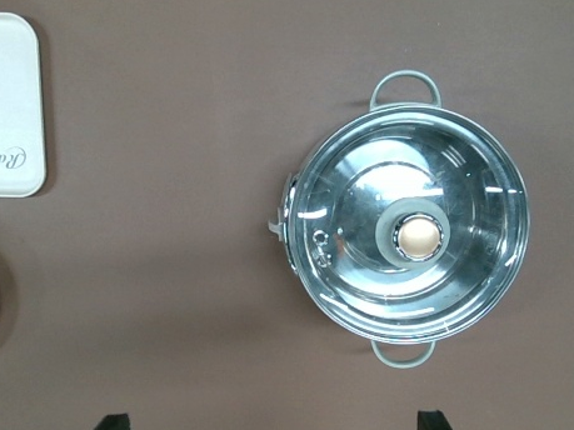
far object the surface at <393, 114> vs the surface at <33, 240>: the surface at <33, 240>
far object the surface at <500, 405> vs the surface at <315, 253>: the surface at <500, 405>
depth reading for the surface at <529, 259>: 60.2 centimeters
